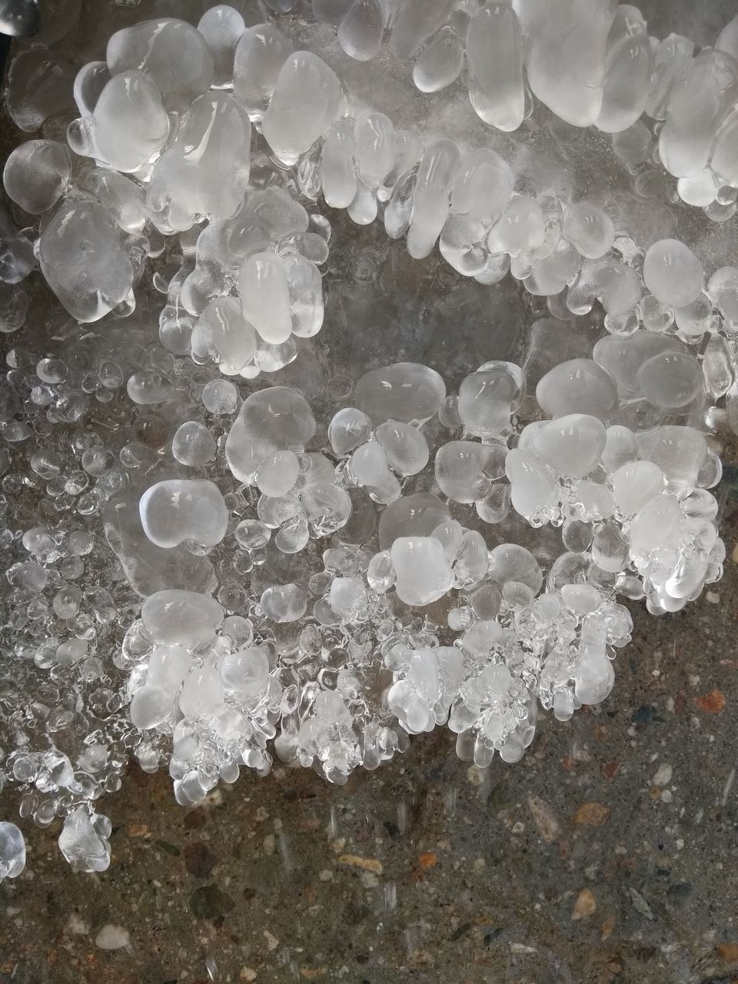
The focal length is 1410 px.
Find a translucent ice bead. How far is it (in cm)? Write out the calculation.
Position in the image: (202, 167)
Edge pixels: (168, 232), (234, 98)
Size in pixels = √((234 − 168)² + (232 − 98)²) = 149 px
Real size ≈ 4.3 cm
Depth = focal length × real size ÷ size in pixels = 1410 × 4.3 ÷ 149 = 40.7 cm
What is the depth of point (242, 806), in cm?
45.6
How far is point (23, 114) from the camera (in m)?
0.428
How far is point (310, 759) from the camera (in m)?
0.447
